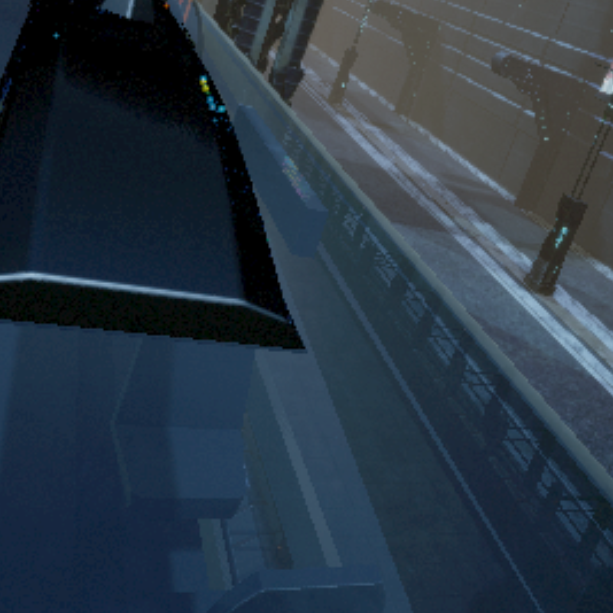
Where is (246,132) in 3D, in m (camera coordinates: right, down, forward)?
(-0.38, -1.18, 4.84)

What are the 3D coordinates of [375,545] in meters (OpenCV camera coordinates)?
(0.83, 2.51, 8.63)

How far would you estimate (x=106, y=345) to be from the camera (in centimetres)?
435

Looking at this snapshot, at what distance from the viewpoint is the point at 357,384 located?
1146cm

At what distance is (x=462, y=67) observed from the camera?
101 ft

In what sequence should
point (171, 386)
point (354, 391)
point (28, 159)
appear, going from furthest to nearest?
point (354, 391), point (171, 386), point (28, 159)

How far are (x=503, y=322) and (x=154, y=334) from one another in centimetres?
1471

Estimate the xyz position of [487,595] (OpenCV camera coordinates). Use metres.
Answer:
(2.02, 3.03, 8.43)

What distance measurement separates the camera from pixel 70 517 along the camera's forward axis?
136 inches

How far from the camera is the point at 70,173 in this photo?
1421mm

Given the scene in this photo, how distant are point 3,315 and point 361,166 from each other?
22.7 meters

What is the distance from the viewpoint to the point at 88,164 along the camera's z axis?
1464mm

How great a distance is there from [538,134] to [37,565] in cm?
2370

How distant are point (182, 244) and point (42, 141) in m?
0.37

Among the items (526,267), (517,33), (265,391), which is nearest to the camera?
(265,391)

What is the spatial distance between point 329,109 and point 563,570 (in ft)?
82.6

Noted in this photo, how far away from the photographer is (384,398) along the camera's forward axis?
11.3m

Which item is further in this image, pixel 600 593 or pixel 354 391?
pixel 354 391

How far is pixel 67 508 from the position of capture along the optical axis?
3489 millimetres

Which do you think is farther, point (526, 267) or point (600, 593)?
point (526, 267)

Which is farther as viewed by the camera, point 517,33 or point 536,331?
point 517,33

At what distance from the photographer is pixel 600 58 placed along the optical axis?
22.6 m

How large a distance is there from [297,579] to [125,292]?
934mm
